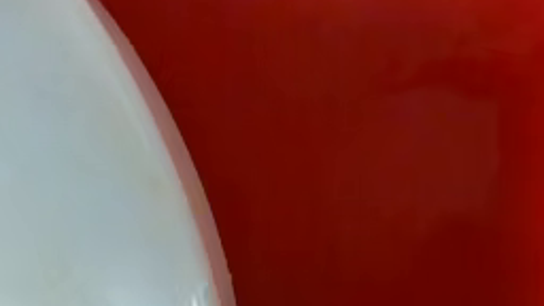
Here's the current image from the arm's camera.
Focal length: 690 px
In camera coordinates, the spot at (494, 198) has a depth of 87 millimetres.
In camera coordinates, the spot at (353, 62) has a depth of 92 millimetres.
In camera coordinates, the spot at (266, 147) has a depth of 98 millimetres.
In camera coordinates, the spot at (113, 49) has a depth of 101 millimetres.
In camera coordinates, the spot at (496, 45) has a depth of 85 millimetres.
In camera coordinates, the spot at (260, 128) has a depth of 98 millimetres.
